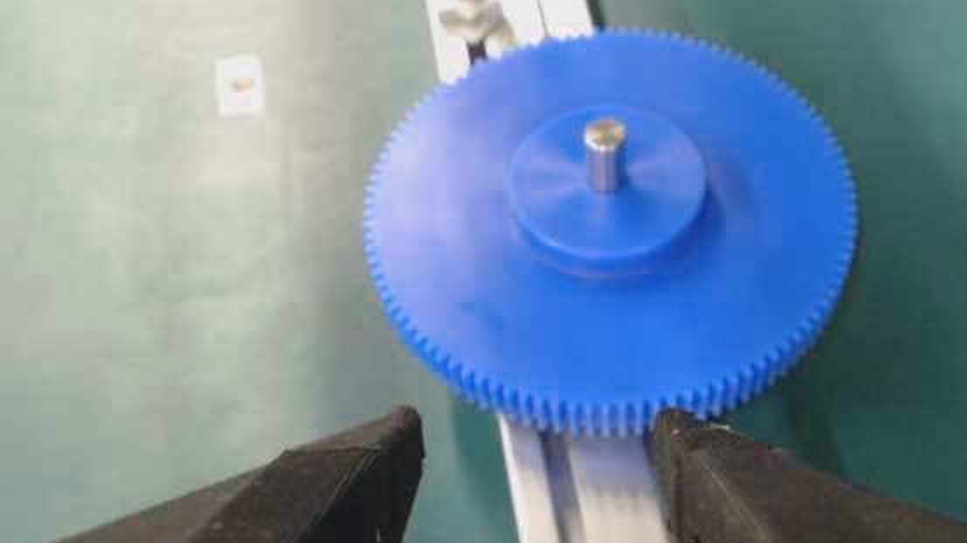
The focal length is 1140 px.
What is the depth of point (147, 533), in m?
0.096
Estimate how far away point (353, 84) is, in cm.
45.4
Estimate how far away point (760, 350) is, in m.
0.321
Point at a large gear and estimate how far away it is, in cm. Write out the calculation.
Pixel: (580, 308)
Opposite edges: (378, 288), (848, 175)
Size in pixels = √((848 - 378)² + (288 - 175)²) = 483 px
Real size ≈ 14.8 cm
Depth = focal length · real size / size in pixels = 1140 · 14.8 / 483 = 34.9 cm
